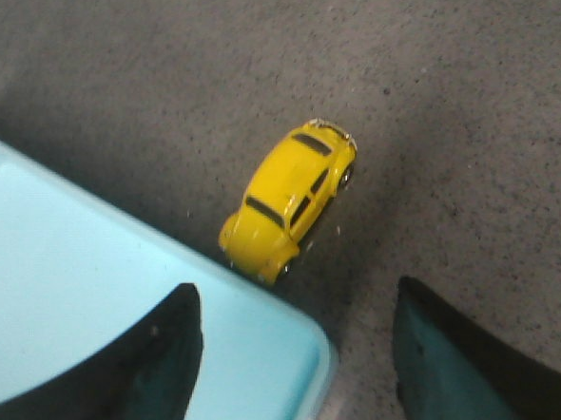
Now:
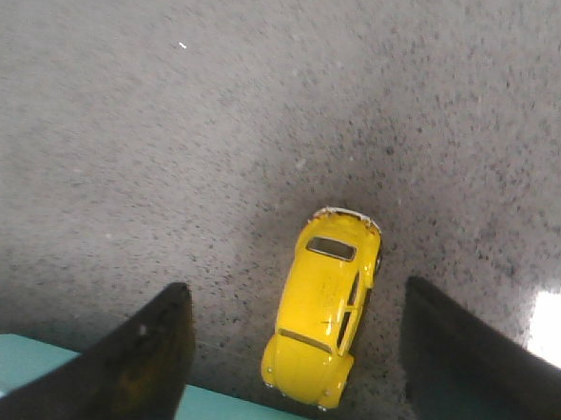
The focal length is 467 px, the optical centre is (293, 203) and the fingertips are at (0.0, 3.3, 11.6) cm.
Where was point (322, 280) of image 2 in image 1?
[295, 161]
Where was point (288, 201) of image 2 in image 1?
[287, 111]
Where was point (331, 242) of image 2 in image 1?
[313, 140]
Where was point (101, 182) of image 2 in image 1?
[133, 55]
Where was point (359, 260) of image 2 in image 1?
[332, 161]
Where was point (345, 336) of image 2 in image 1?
[299, 220]
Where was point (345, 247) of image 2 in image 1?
[323, 147]
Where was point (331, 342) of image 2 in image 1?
[286, 217]
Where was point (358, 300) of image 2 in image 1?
[320, 195]
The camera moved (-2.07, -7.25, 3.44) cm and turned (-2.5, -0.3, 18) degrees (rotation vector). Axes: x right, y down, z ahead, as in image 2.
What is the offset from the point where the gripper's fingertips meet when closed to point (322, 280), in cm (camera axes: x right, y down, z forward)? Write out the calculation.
Same point in image 1: (295, 161)
Lens distortion: small
With the camera's turn undone = (295, 161) rotated by (2.5, 0.3, -18) degrees = (281, 142)
Disparity in y = 142 − 280 = -138 px
Pixels from centre = 142 − 203 = -61 px
Depth = (focal length × move down − pixels from centre × move ahead) / disparity = (467 × (-7.25) − (-61) × 3.44) / (-138) = (-3385.75 − (-209.84)) / (-138) = -3175.91 / (-138) = 23.0 cm
Right of the camera = (x − centre x) × depth / focal length = (322 − 293) × 23.0 / 467 = 1.4 cm
Down from the camera = (y − centre y) × depth / focal length = (280 − 203) × 23.0 / 467 = 3.8 cm
From the fingertips = (right, down, depth) − fingertips = (1.4, 3.8, 23.0) − (0.0, 3.3, 11.6) = (1.4, 0.5, 11.4) cm
Would the fingertips close on that exact spot? no
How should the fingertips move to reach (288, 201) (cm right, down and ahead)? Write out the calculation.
Same point in image 1: (287, 111)
Lens distortion: small
With the camera's turn undone = (287, 111) rotated by (2.5, 0.3, -18) degrees = (258, 96)
Disparity in y = 96 − 201 = -105 px
Pixels from centre = 96 − 203 = -107 px
Depth = (focal length × move down − pixels from centre × move ahead) / disparity = (467 × (-7.25) − (-107) × 3.44) / (-105) = (-3385.75 − (-368.08)) / (-105) = -3017.67 / (-105) = 28.7 cm
Right of the camera = (x − centre x) × depth / focal length = (288 − 293) × 28.7 / 467 = -0.3 cm
Down from the camera = (y − centre y) × depth / focal length = (201 − 203) × 28.7 / 467 = -0.1 cm
From the fingertips = (right, down, depth) − fingertips = (-0.3, -0.1, 28.7) − (0.0, 3.3, 11.6) = (-0.3, -3.4, 17.1) cm
Would the fingertips close on that exact spot? no
